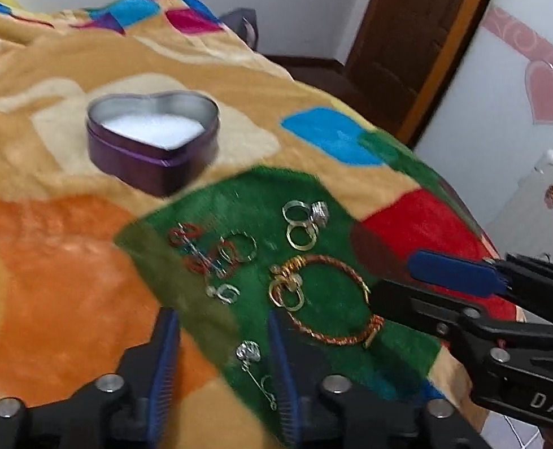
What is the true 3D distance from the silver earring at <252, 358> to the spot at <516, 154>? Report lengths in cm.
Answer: ~116.0 centimeters.
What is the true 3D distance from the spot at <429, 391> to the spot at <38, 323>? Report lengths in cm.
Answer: ~19.3 centimeters.
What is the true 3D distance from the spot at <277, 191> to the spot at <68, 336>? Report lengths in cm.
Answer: ~16.5 centimeters.
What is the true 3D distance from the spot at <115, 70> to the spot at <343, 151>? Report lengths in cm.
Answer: ~23.5 centimeters.
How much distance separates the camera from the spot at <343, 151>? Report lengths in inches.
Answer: ~12.1 inches.
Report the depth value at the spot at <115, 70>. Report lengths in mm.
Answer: ~296 millimeters.
